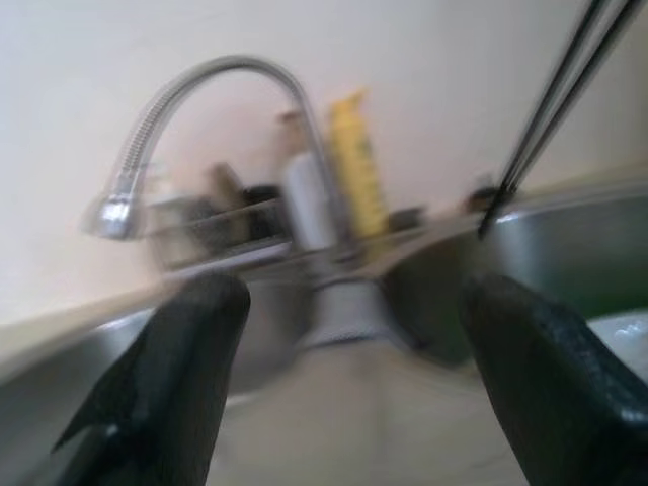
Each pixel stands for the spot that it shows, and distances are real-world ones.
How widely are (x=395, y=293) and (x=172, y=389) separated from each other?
374 millimetres

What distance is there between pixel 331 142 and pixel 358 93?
0.255 feet

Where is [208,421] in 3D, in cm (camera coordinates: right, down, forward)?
(-2.2, 3.3, 7.4)

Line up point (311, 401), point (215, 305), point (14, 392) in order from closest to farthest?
point (215, 305)
point (311, 401)
point (14, 392)

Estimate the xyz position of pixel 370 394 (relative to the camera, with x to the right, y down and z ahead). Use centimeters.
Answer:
(2.3, 8.2, 21.8)

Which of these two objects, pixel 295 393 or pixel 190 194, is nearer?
pixel 295 393

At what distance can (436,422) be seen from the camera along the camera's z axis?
18.0 cm

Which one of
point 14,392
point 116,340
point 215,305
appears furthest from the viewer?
point 116,340

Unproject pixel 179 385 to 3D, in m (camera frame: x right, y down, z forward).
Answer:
(-0.023, 0.022, 0.063)

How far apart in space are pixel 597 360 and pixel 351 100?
53.5 cm

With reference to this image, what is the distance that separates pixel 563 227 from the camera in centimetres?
47.5

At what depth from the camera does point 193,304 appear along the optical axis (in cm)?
7.9

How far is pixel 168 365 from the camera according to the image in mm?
63

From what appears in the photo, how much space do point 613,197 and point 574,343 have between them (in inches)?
19.20

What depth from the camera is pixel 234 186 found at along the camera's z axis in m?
0.529

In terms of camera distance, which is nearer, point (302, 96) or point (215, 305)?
point (215, 305)

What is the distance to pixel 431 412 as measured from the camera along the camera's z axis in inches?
7.43

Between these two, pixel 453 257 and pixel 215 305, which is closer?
pixel 215 305

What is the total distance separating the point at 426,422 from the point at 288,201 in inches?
16.28

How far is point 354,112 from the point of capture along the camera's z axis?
551mm

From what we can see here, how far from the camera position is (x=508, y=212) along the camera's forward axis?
50.1cm

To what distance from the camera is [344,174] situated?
0.555 m

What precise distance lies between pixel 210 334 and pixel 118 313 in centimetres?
54.5
